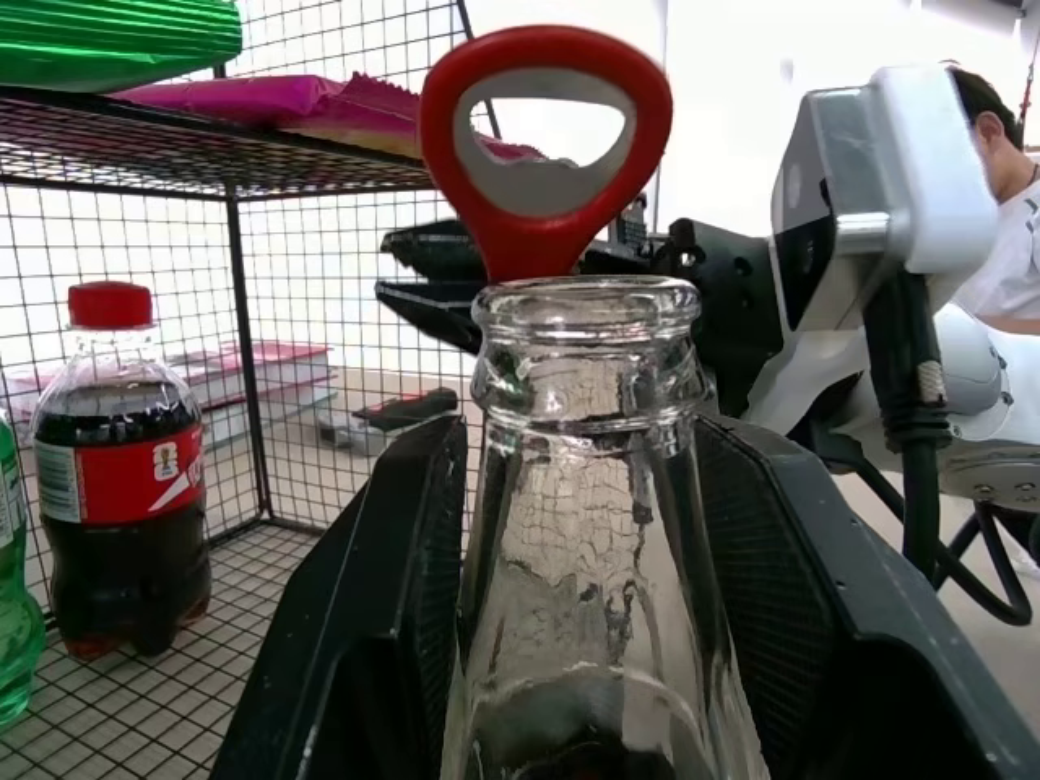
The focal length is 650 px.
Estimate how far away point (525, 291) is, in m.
0.083
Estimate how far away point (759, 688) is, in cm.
7.3
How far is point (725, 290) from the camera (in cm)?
17.1
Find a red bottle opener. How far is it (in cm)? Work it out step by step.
Location: (532, 215)
Endpoints: (447, 197), (664, 76)
Size in pixels = √((664 − 447)² + (197 − 76)²) = 248 px
Actual size ≈ 3.3 cm
Depth = focal length × actual size / size in pixels = 650 × 3.3 / 248 = 8.6 cm
